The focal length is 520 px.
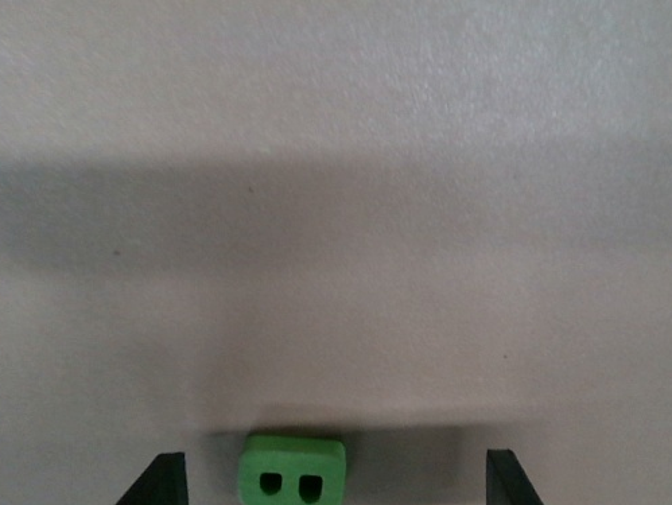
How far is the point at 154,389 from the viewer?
0.15m

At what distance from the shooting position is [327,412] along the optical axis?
15.4 cm

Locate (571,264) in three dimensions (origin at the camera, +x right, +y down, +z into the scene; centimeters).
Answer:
(6.7, 0.3, 14.4)

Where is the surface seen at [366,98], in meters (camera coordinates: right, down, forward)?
(0.008, -0.039, 0.135)

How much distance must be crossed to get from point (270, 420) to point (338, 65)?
0.10m

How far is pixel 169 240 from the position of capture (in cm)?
14.4

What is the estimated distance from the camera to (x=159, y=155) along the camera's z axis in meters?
0.14

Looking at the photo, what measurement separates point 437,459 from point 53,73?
0.15 meters

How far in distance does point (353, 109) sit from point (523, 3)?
50mm

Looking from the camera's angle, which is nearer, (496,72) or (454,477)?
(496,72)

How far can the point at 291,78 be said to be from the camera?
13.5 cm

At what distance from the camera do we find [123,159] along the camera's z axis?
0.14 m

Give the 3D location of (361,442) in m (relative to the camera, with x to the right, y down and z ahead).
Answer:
(0.008, 0.058, 0.156)

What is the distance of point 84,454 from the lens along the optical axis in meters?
0.16

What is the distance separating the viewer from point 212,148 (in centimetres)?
13.9

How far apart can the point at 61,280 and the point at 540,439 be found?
14.7 cm

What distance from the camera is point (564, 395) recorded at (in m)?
0.15

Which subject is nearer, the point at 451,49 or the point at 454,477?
the point at 451,49

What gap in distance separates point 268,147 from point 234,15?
33 millimetres

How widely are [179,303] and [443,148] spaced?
0.274ft
